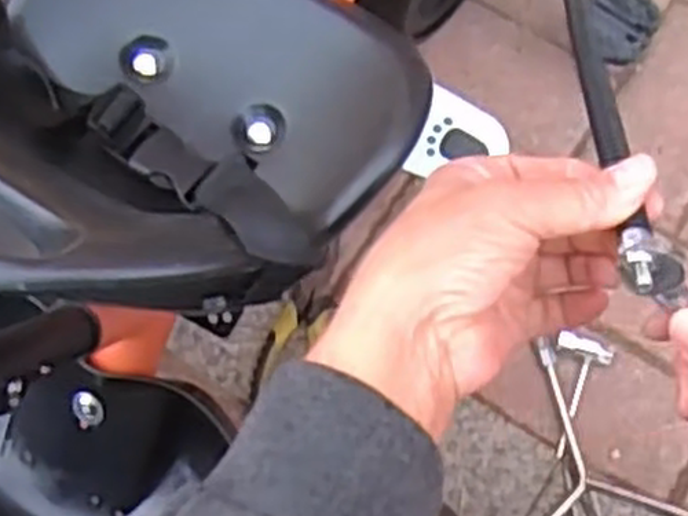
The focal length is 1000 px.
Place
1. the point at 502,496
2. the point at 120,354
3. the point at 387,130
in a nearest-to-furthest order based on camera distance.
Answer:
1. the point at 387,130
2. the point at 120,354
3. the point at 502,496

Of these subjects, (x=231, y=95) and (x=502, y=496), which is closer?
(x=231, y=95)

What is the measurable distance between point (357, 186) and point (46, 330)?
16.8 cm

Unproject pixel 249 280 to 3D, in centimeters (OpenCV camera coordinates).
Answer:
(-3.3, 0.8, 35.1)

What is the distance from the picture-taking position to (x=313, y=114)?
0.499 meters

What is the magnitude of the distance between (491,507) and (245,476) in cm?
47.9

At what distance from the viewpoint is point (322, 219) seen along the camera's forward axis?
461 mm

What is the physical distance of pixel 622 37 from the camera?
0.760m

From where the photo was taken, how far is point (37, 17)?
1.603ft

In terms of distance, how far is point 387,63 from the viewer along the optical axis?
49.4 centimetres

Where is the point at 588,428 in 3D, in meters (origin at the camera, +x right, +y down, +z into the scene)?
(0.185, 0.129, 0.755)

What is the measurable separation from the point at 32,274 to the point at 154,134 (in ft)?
0.597

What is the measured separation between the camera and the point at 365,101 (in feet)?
1.607

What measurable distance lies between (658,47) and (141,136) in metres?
0.518

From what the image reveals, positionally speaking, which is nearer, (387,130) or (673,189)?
(387,130)

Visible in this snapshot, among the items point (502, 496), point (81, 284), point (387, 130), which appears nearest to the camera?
point (81, 284)

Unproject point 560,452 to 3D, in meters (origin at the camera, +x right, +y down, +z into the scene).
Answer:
(0.163, 0.146, 0.750)

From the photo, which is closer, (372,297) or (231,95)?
(372,297)

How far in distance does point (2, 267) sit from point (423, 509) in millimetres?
154

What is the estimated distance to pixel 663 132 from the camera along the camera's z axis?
2.687 feet

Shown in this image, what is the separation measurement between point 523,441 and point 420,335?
464 mm

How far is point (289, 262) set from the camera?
1.160 ft

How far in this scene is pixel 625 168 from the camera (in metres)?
0.343
